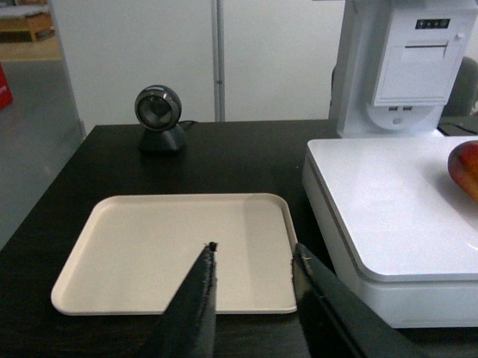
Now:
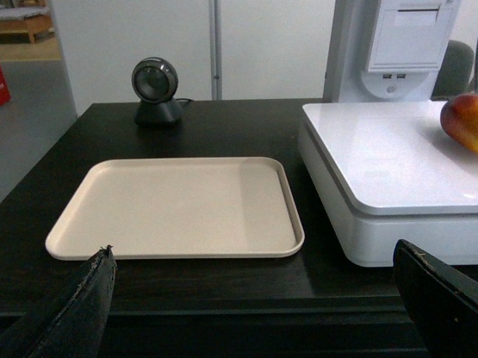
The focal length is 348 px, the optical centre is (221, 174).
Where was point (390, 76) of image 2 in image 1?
[396, 108]
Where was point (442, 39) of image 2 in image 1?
[450, 73]
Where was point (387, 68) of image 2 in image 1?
[393, 102]
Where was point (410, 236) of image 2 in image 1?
[417, 300]
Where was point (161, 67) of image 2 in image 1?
[164, 96]
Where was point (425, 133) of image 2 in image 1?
[431, 177]
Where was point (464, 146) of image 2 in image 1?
[472, 198]
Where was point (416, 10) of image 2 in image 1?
[423, 47]
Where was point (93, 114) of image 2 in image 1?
[96, 139]
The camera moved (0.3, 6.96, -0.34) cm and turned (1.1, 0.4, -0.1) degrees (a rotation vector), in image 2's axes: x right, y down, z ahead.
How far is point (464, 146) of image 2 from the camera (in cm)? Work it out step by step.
Match in image 1: (472, 198)
Lens distortion: small
Without the rotation = (472, 198) rotated by (-1.1, -0.4, 0.1) degrees = (469, 205)
Shift in y = 205 - 146 = 59 px
Pixels from centre = 205 - 174 = 31 px
Depth = (focal length × move down - pixels from centre × move ahead) / shift = (348 × 6.96 - 31 × (-0.34)) / 59 = (2422.08 - (-10.54)) / 59 = 2432.62 / 59 = 41.2 cm
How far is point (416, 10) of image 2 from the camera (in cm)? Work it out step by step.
Match in image 1: (423, 47)
Lens distortion: small
Without the rotation = (423, 47) rotated by (-1.1, -0.4, 0.1) degrees = (419, 55)
Shift in y = 55 - 10 = 45 px
Pixels from centre = 55 - 174 = -119 px
Depth = (focal length × move down - pixels from centre × move ahead) / shift = (348 × 6.96 - (-119) × (-0.34)) / 45 = (2422.08 - 40.46) / 45 = 2381.62 / 45 = 52.9 cm
